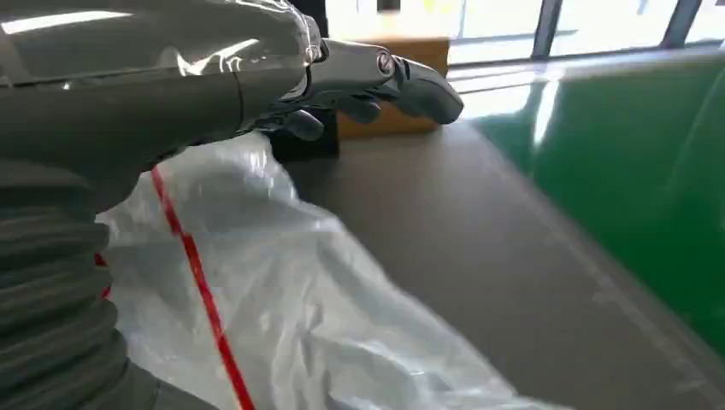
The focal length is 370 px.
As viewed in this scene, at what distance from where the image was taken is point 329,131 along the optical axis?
0.34 meters
